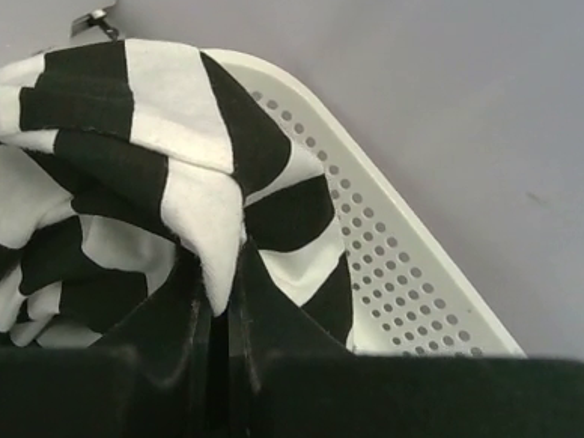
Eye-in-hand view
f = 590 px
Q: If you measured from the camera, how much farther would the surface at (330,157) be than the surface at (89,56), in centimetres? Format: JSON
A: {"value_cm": 26.2}
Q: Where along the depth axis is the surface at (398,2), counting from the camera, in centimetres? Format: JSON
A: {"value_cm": 31.1}
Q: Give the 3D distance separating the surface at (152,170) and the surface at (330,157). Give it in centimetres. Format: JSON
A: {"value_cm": 29.1}
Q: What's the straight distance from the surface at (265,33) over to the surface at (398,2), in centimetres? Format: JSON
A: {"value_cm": 9.8}
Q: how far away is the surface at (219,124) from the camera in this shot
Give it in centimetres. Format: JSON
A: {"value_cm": 12.3}
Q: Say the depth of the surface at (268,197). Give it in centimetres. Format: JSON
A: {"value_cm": 14.1}
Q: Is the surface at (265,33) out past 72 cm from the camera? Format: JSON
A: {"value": false}
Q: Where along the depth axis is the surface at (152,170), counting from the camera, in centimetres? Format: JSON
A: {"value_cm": 11.1}
